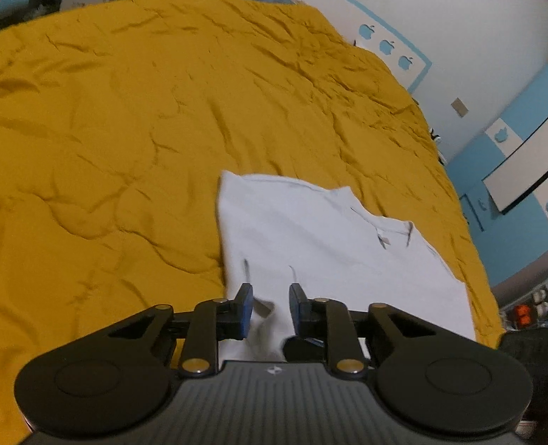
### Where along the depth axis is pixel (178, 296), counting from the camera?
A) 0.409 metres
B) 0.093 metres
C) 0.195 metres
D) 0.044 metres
C) 0.195 metres

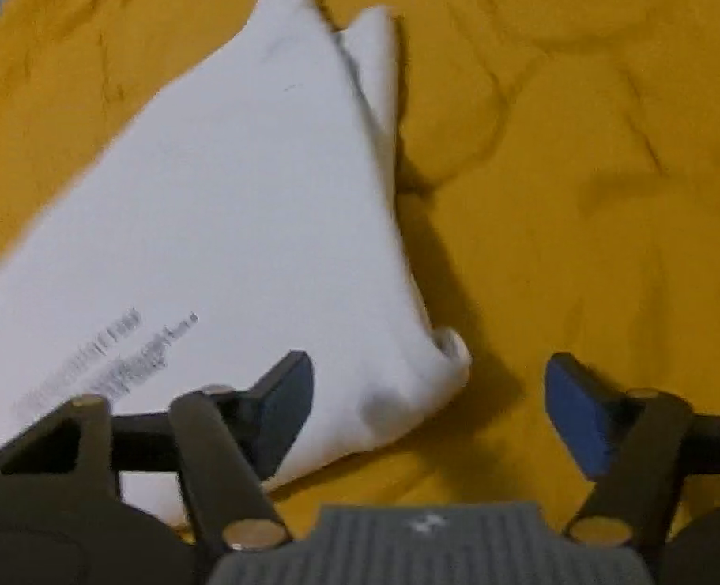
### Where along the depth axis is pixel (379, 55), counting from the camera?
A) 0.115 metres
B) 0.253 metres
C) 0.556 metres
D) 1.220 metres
B) 0.253 metres

